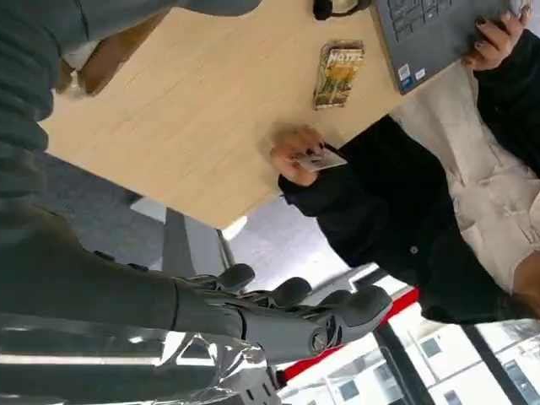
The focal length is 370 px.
What is the distance between point 486,146 and the small packet @ 338,72, measured point to point in cm?
33 cm.

Tell me how far into the scene the card @ 321,159 sits, measured from the camera. In cm, please.
56 cm.

Which has the larger distance to the camera, the small packet @ 338,72 or point 129,240?
Point 129,240.

